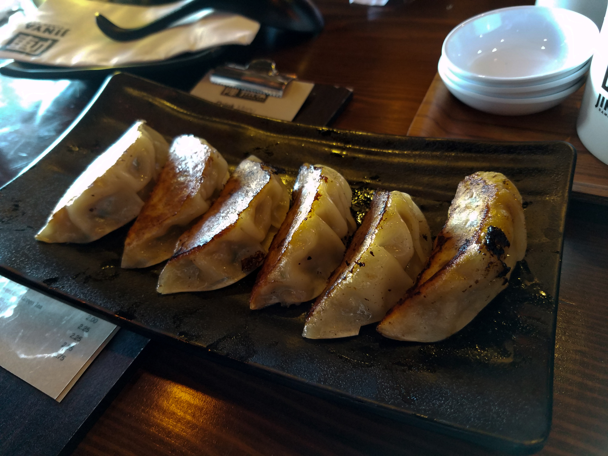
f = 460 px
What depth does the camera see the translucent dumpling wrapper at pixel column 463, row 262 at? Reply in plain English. That's 17.0 centimetres.
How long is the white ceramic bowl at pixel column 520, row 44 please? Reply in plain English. It measures roughly 9.1 centimetres.
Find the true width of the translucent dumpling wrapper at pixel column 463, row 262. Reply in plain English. I'd put it at 3.2 centimetres.
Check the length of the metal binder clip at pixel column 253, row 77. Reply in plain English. Roughly 6.1 centimetres at its longest.
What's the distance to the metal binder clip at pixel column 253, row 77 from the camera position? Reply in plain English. The depth is 32.7 centimetres.
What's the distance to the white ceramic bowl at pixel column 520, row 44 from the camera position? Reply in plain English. 27.1 centimetres.
